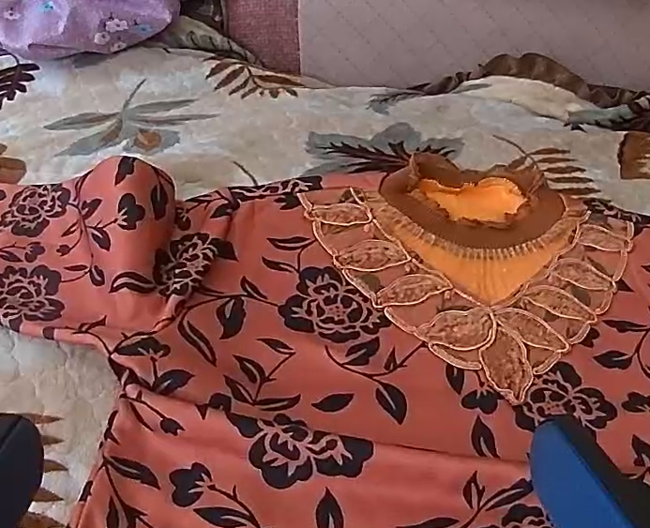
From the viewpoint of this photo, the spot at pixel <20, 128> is fifty-five centimetres away.
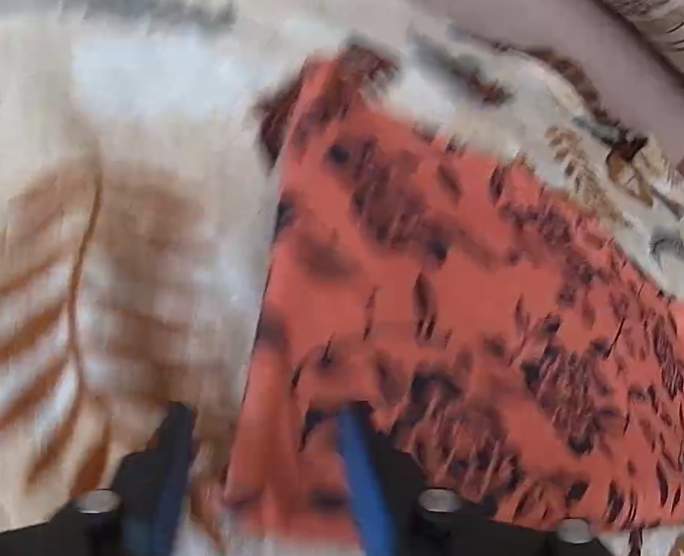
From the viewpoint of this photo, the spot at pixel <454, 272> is twenty-four centimetres away.
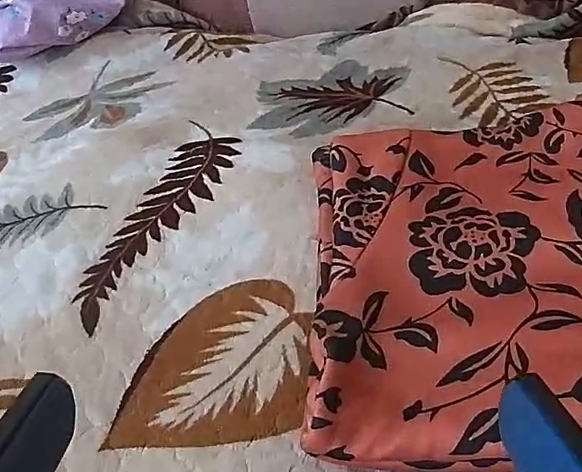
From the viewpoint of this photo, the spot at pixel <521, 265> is twenty-eight centimetres away.
